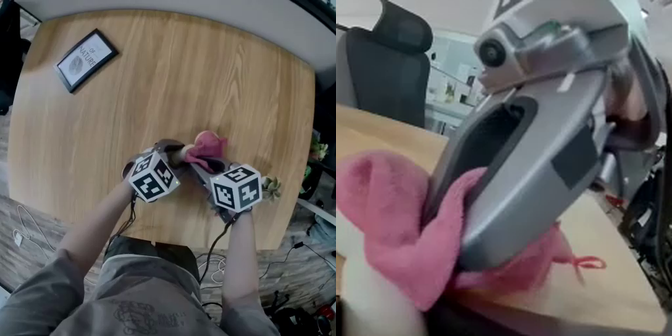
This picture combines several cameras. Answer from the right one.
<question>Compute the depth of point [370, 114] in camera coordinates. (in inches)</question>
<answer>Point [370, 114] sits about 19.2 inches away.</answer>
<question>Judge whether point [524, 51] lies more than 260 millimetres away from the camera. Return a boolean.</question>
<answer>false</answer>
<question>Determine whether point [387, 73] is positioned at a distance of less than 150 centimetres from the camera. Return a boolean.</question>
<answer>true</answer>
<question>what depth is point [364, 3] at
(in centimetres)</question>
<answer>375.4 centimetres or so.</answer>
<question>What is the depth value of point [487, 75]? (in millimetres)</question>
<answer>About 151 millimetres from the camera.</answer>
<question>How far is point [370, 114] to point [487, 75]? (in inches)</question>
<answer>My estimate is 18.9 inches.</answer>
